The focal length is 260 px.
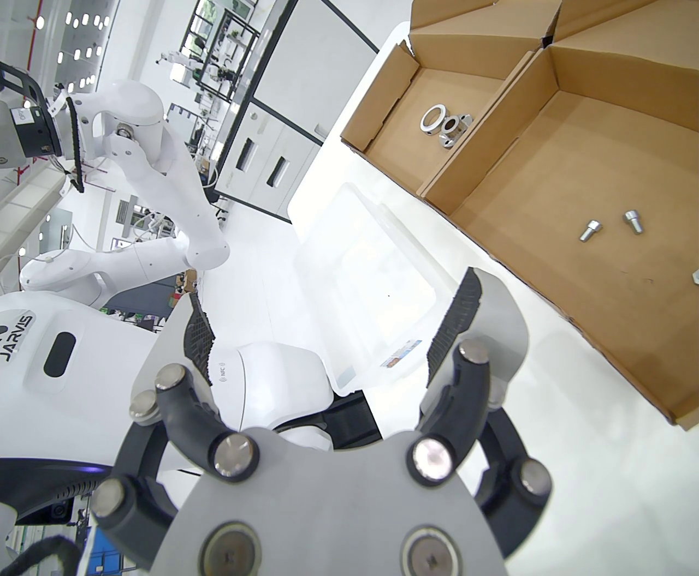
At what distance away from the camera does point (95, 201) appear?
516.6cm

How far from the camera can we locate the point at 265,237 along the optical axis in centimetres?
323.6

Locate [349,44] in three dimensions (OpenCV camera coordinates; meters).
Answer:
(0.060, -0.790, 0.845)

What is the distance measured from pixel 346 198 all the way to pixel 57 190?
731.8 cm

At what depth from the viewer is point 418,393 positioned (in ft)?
1.167

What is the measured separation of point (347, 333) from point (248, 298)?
296.5cm

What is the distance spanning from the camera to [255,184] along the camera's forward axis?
40.86 inches

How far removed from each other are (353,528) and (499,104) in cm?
40.4

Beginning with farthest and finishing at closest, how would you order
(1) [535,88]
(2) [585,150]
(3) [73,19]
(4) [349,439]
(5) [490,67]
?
(3) [73,19], (4) [349,439], (5) [490,67], (1) [535,88], (2) [585,150]

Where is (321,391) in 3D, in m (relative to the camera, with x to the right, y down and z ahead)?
(-0.024, 0.233, 0.533)

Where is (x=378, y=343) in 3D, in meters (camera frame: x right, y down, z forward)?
(0.076, 0.111, 0.440)

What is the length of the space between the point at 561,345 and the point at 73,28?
782.6 cm

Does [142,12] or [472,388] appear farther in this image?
[142,12]

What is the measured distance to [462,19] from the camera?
41.2 cm

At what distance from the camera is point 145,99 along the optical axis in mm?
344

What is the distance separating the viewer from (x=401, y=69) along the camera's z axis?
0.513m

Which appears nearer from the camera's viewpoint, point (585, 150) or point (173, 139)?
point (585, 150)

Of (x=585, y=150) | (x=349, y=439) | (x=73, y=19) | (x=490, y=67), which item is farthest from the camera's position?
(x=73, y=19)

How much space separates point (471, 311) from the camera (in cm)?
8.2

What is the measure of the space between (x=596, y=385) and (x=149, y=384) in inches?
13.12

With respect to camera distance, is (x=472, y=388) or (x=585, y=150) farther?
(x=585, y=150)

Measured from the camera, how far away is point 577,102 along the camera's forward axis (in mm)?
275

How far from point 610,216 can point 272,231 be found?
3.067 metres
